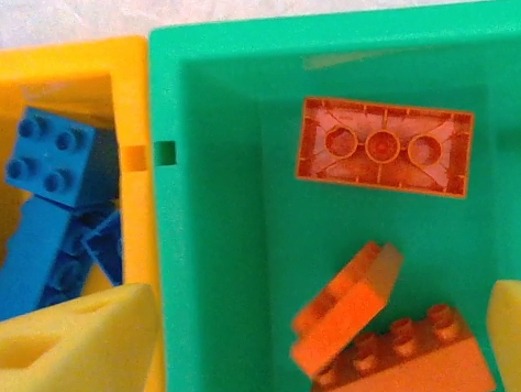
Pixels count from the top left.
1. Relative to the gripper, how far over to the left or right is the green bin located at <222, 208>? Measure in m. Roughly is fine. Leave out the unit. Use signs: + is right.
-0.03
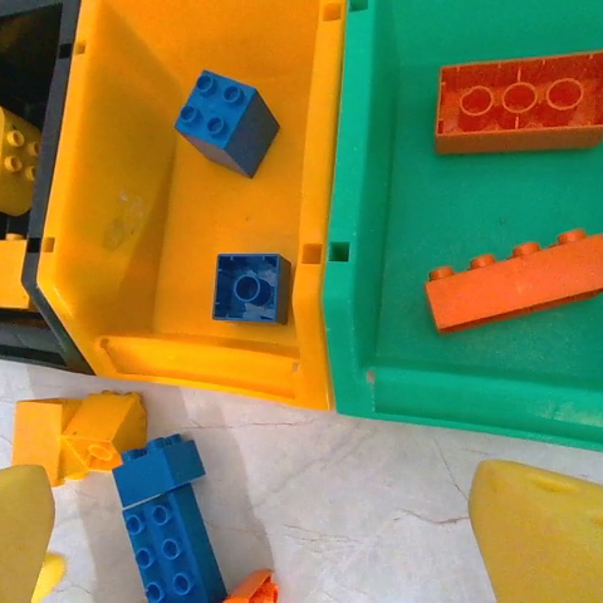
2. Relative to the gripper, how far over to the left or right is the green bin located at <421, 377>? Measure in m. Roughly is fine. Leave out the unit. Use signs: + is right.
+0.06
